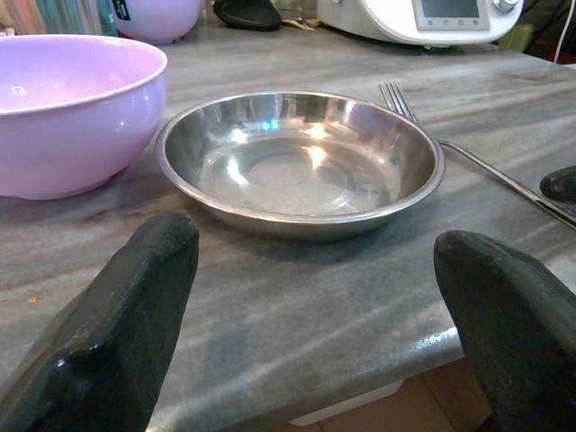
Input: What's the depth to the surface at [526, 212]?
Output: Approximately 200 mm.
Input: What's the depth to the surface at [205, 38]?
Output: Approximately 532 mm.
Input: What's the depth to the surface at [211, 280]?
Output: Approximately 155 mm.
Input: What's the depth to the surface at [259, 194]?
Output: Approximately 211 mm.
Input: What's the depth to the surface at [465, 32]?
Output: Approximately 502 mm.
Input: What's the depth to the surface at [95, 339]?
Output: Approximately 56 mm.
